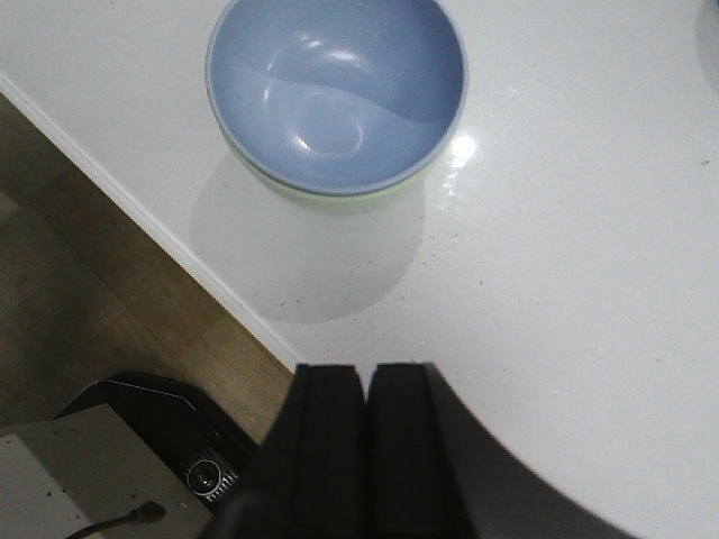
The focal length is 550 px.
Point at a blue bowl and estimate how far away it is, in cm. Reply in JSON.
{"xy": [335, 94], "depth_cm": 34.1}
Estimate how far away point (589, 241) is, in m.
0.334
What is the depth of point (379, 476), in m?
0.081
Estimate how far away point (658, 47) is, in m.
0.388
